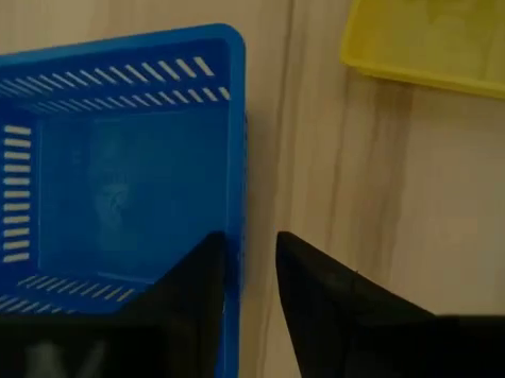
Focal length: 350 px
how far away is the yellow basket at pixel (x=471, y=44) from the camera in this shot
Roughly is fine. Tell me briefly. Depth: 25 cm.
Q: in the gripper's own frame, how should the end effector translate to align with the yellow basket at pixel (x=471, y=44)? Roughly is fine. Tell me briefly. Shift 17 cm to the right and 7 cm up.
